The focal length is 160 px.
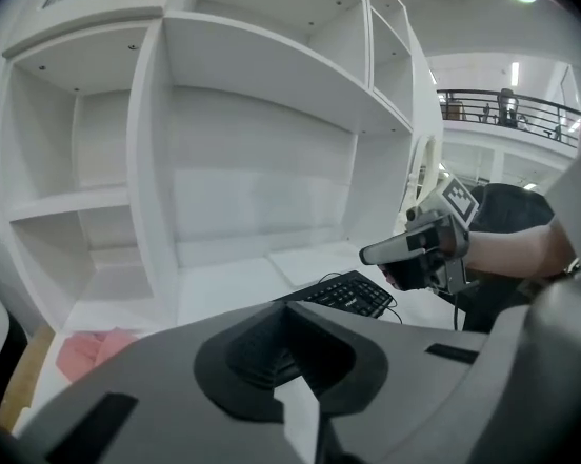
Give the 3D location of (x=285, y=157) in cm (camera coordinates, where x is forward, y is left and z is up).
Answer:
(48.2, 1.5, 24.2)

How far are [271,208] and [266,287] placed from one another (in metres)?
0.254

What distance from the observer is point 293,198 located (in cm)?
55.4

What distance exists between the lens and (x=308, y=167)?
1.776 feet

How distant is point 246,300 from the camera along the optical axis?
355 millimetres

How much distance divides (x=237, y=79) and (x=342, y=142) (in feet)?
1.506

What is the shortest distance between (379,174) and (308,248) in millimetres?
407

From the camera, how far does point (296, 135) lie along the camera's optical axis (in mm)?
469

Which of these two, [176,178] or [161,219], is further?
[176,178]

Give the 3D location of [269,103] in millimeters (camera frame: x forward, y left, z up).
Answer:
(387, 60, 380)

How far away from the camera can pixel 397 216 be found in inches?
20.78

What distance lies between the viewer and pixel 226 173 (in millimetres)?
412

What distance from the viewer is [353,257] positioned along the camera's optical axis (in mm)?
615

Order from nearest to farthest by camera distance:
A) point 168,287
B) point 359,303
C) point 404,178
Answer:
point 168,287 < point 359,303 < point 404,178

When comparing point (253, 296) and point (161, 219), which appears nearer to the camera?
point (161, 219)

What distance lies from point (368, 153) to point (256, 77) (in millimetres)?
502

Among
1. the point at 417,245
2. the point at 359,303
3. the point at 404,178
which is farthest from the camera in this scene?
the point at 404,178

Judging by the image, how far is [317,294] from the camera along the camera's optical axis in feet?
1.170

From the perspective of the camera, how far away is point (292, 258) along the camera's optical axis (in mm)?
544

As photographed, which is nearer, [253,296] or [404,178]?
[253,296]

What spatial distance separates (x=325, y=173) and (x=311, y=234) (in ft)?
0.826

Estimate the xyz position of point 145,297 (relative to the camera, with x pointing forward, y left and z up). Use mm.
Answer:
(273, 327, -153)

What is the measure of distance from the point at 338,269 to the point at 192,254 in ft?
1.518
